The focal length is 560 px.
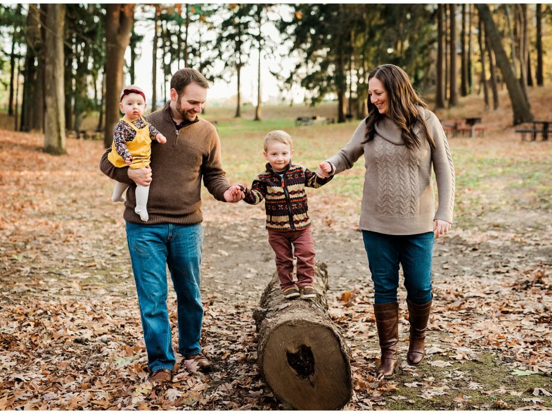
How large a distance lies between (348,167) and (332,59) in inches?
1274

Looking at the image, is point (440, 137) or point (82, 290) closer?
point (440, 137)

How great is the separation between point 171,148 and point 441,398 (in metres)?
2.83

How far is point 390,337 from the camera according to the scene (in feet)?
15.4

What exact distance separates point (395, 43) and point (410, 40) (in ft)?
11.8

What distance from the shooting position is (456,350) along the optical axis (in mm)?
5091

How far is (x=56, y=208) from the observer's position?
12.2 meters

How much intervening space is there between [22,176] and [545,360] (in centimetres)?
1438

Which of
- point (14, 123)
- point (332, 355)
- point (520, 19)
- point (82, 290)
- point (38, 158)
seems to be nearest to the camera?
point (332, 355)

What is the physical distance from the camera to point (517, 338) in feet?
17.4

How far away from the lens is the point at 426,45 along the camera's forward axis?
3334cm

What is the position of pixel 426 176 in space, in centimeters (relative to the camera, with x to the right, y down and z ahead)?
(120, -24, 444)

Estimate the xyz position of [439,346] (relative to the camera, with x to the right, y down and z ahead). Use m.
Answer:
(1.53, 1.30, 5.21)

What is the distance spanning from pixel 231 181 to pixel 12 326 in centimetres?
1030

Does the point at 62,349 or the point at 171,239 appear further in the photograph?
the point at 62,349

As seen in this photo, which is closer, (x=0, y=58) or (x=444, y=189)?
(x=444, y=189)

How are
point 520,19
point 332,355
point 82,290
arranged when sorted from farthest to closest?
point 520,19, point 82,290, point 332,355

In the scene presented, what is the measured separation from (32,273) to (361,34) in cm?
2952

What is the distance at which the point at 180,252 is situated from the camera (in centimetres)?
456

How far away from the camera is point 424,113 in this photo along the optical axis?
4398mm

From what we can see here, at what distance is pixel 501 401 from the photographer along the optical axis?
4.15 metres

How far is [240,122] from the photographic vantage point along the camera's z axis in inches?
1795

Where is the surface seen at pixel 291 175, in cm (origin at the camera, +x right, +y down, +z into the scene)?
(13, -25, 439)
